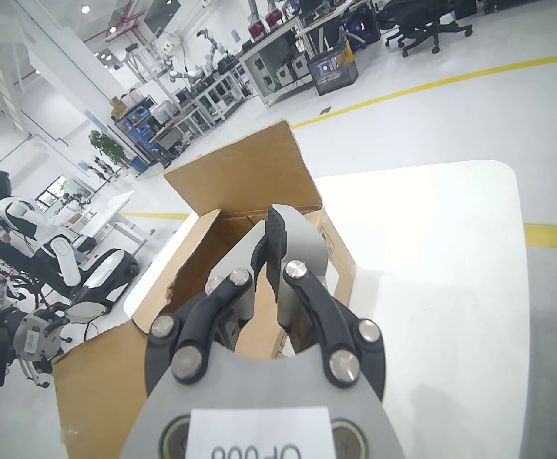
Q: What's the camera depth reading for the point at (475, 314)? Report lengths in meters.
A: approximately 0.24 m
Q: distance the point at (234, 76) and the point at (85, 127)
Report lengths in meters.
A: approximately 4.12 m
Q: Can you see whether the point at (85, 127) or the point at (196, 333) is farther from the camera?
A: the point at (85, 127)
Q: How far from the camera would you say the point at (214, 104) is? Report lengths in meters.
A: approximately 4.59 m
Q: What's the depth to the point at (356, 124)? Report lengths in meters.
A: approximately 1.84 m
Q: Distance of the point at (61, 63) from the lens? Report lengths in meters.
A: approximately 3.74 m
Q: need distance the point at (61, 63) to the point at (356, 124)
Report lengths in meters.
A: approximately 5.79 m
